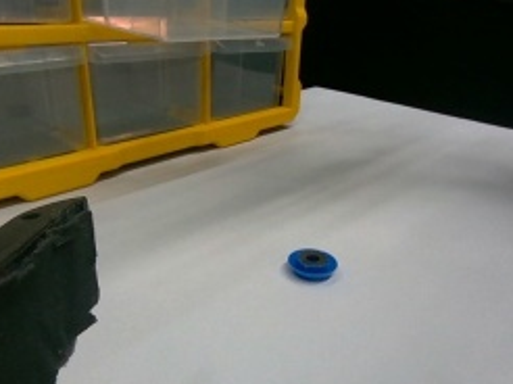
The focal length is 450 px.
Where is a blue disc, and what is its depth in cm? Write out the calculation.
Pixel: (313, 264)
Opposite edges: (288, 265), (336, 265)
Span in the image = 336 − 288 = 48 px
Physical span ≈ 2.8 cm
Distance = focal length × physical span / span in the image = 450 × 2.8 / 48 = 26.2 cm
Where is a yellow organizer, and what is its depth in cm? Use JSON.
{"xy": [74, 42], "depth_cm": 32.3}
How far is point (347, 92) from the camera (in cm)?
75.4
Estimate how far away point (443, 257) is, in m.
0.296
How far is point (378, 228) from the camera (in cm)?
32.5
